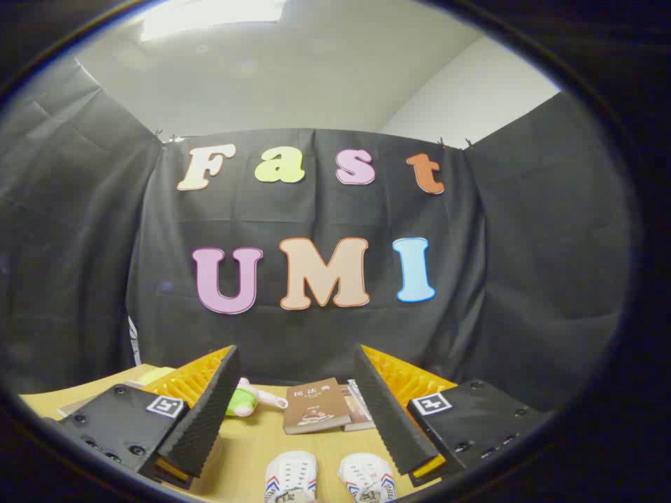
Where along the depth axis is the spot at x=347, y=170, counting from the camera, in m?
I'd estimate 1.109m.
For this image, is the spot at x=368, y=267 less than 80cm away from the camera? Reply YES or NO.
NO
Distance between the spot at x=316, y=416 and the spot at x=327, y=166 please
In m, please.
Around 1.173m, point to point.
